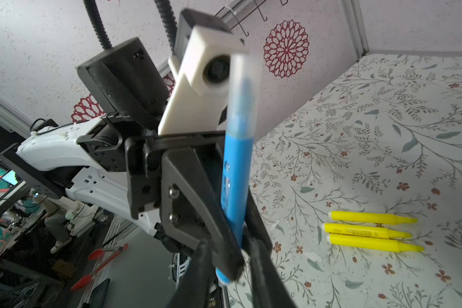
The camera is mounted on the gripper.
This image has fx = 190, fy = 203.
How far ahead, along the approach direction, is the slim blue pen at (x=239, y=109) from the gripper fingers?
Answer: around 2.5 centimeters
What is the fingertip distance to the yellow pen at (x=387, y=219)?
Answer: around 34.0 centimeters
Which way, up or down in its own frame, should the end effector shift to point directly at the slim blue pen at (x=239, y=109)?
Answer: up
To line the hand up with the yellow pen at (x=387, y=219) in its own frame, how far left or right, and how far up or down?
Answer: right: 25.4 centimeters, down: 15.3 centimeters
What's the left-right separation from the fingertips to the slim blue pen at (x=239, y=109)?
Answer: right: 0.3 centimeters
